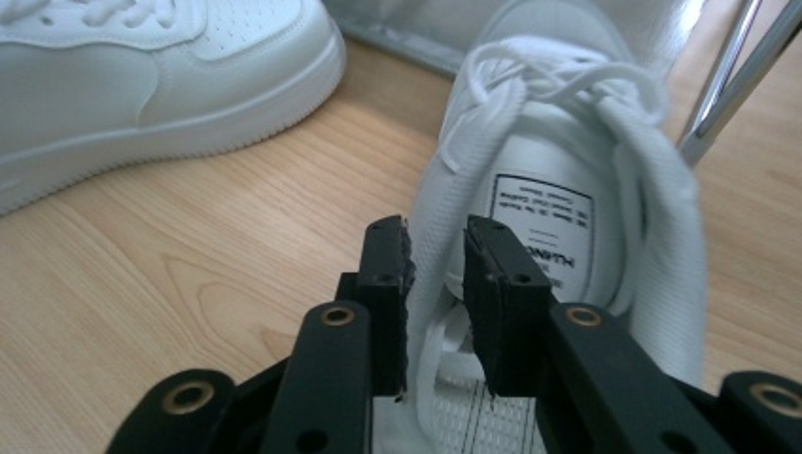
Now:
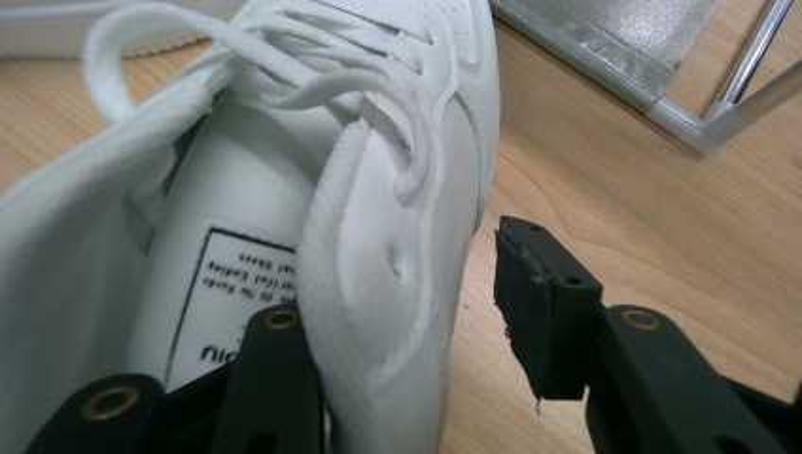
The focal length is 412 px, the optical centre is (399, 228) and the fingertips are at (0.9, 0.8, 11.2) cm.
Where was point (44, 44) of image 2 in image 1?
[186, 146]
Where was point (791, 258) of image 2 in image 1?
[786, 252]
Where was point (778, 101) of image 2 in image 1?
[723, 122]
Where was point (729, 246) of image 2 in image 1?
[723, 247]
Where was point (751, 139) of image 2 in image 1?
[727, 160]
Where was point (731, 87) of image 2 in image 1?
[695, 124]
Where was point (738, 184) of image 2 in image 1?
[722, 196]
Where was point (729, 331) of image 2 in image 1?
[738, 319]
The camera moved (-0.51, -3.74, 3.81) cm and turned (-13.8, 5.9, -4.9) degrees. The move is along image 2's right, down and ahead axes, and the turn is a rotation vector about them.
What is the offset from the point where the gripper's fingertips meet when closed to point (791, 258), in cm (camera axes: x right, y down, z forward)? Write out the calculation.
In image 1: (786, 252)
Lens distortion: small
Corrected for the turn = (786, 252) rotated by (13.8, -5.9, 4.9) degrees = (716, 183)
Shift in x = 716 - 791 = -75 px
Pixels from centre = 716 - 399 = 317 px
Depth = (focal length × move right - pixels from centre × move ahead) / shift = (412 × (-0.51) - 317 × 3.81) / (-75) = (-210.12 - 1207.77) / (-75) = -1417.89 / (-75) = 18.9 cm
Right of the camera ≈ 18.2 cm
Down from the camera ≈ 1.4 cm
From the fingertips = (right, down, depth) - fingertips = (18.2, 1.4, 18.9) - (0.9, 0.8, 11.2) = (17.3, 0.6, 7.7) cm
Between the fingers? no
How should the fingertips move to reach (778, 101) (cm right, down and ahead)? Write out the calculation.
In image 1: (723, 122)
Lens distortion: small
Corrected for the turn = (723, 122) rotated by (13.8, -5.9, 4.9) degrees = (695, 48)
Shift in x = 695 - 778 = -83 px
Pixels from centre = 695 - 399 = 296 px
Depth = (focal length × move right - pixels from centre × move ahead) / shift = (412 × (-0.51) - 296 × 3.81) / (-83) = (-210.12 - 1127.76) / (-83) = -1337.88 / (-83) = 16.1 cm
Right of the camera ≈ 15.0 cm
Down from the camera ≈ -5.0 cm
From the fingertips = (right, down, depth) - fingertips = (15.0, -5.0, 16.1) - (0.9, 0.8, 11.2) = (14.1, -5.8, 4.9) cm
Between the fingers? no
